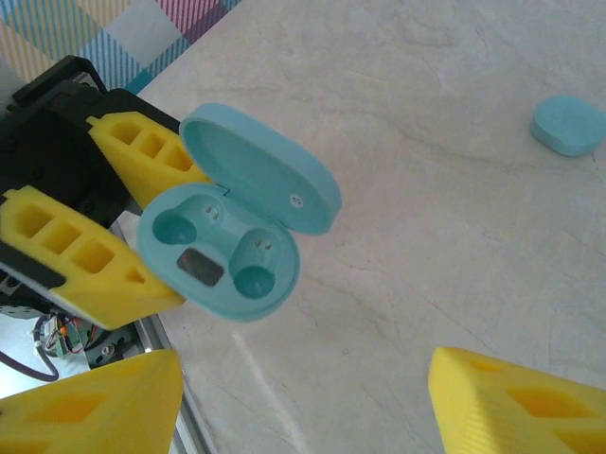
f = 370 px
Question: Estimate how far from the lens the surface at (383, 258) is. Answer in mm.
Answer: Its depth is about 368 mm.

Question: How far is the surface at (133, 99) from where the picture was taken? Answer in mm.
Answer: 149 mm from the camera.

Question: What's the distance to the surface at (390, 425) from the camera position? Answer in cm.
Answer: Close to 31.8 cm.

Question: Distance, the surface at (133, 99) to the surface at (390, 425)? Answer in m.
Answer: Around 0.315 m, point to point.

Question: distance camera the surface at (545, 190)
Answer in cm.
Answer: I'd estimate 33.5 cm.

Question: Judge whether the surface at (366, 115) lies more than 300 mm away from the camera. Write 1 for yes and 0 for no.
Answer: 1

